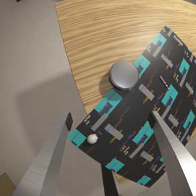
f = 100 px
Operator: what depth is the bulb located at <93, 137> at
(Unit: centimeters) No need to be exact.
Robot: 27 cm
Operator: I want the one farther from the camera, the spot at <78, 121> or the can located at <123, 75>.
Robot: The spot at <78, 121>
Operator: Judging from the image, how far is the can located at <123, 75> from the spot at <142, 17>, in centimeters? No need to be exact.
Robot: 31 cm
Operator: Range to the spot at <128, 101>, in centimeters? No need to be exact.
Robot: 30 cm
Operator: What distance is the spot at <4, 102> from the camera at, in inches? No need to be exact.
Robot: 46 in
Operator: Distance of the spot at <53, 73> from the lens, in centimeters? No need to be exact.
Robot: 122 cm
